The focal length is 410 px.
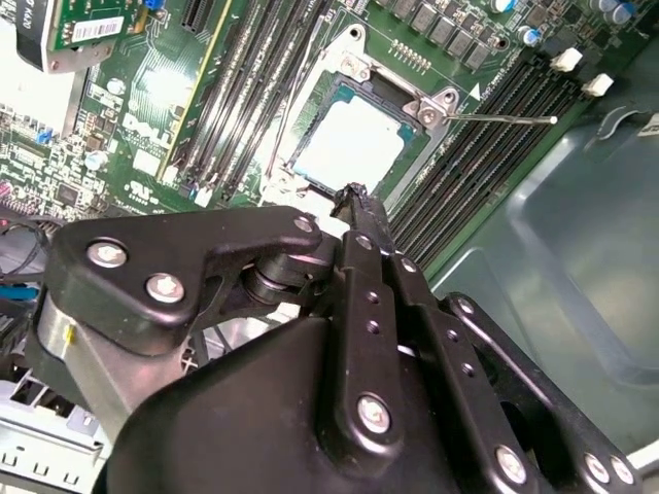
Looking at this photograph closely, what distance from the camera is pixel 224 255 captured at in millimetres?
93

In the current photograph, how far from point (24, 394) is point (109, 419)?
0.232 m

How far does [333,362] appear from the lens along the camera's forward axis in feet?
0.243

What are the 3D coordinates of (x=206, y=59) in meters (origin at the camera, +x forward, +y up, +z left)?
(0.169, 0.077, 0.051)

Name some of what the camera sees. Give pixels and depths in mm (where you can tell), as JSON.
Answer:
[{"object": "thin socket lever", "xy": [505, 118]}, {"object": "pale square", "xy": [355, 139], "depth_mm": 211}]

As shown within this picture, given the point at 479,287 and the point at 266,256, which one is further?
the point at 479,287

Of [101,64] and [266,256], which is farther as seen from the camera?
[101,64]

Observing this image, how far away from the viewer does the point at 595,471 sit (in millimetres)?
81

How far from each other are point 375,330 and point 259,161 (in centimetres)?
16.1

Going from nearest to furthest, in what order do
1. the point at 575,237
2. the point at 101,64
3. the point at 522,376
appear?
1. the point at 522,376
2. the point at 575,237
3. the point at 101,64

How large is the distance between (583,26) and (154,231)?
208 mm

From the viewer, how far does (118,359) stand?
0.223 feet

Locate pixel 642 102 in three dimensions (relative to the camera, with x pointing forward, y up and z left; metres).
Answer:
(0.178, 0.063, -0.139)

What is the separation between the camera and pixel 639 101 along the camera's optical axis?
17.9 centimetres

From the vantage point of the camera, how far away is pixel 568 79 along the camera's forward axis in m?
0.191

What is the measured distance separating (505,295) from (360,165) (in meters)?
0.099

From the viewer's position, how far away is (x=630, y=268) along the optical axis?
149 mm

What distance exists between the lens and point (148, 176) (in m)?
0.236
